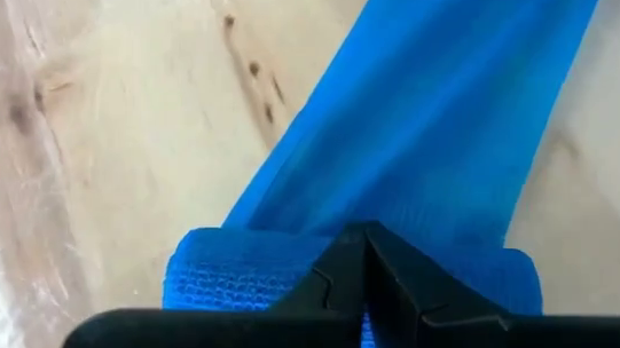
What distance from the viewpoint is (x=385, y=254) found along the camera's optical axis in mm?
81

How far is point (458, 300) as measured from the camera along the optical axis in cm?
6.0

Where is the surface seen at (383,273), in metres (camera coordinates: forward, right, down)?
(0.079, 0.016, 0.021)

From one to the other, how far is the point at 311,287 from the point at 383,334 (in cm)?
2.9

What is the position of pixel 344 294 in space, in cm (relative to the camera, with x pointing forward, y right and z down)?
(6.3, 0.6, 2.1)

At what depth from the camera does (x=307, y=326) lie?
34mm

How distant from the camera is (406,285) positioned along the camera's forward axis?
0.218 feet

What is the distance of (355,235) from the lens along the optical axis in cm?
9.2

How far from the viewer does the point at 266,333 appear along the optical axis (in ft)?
0.114

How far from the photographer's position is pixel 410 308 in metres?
0.063

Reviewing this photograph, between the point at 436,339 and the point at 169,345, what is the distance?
0.037m

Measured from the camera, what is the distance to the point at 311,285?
2.62 inches

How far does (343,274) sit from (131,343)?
0.138ft

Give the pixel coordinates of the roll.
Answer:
[246,271]
